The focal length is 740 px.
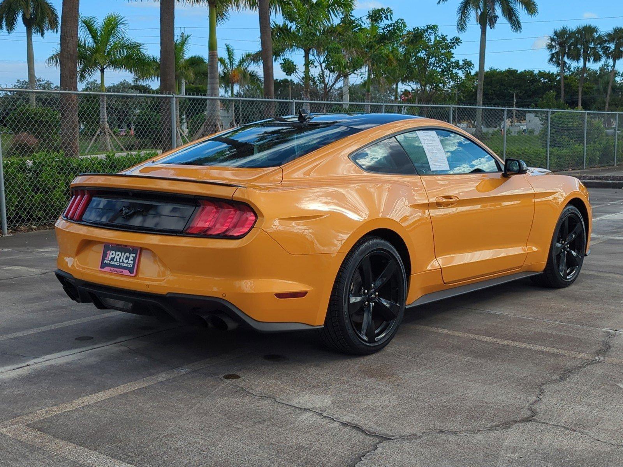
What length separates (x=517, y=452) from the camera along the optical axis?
325 centimetres

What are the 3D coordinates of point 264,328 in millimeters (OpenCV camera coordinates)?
(-263, 529, 4133)

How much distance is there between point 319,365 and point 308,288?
552 mm

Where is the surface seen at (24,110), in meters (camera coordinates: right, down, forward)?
(-3.78, -1.62, 9.80)

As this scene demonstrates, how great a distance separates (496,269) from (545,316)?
52cm

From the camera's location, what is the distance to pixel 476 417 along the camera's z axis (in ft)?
12.0

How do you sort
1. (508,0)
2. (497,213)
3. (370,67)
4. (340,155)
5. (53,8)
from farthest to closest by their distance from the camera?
1. (53,8)
2. (508,0)
3. (370,67)
4. (497,213)
5. (340,155)

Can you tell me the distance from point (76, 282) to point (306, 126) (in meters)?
1.92

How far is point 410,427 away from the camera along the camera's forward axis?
352 centimetres

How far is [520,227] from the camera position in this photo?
19.5 feet

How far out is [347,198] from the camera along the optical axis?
4.46 meters

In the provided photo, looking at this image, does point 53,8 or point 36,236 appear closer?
point 36,236

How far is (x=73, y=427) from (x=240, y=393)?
2.90ft

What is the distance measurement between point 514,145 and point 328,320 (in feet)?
51.6

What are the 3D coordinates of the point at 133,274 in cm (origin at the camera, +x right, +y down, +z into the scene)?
(-101, 23, 423)

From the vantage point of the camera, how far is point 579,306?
604 centimetres

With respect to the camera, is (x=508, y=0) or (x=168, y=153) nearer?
(x=168, y=153)

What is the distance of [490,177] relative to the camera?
575cm

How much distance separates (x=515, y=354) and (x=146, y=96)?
7.59 m

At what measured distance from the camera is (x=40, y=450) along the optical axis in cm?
323

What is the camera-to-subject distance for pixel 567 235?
669cm

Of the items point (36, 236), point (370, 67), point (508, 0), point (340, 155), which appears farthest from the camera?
point (508, 0)

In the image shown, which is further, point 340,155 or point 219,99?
point 219,99
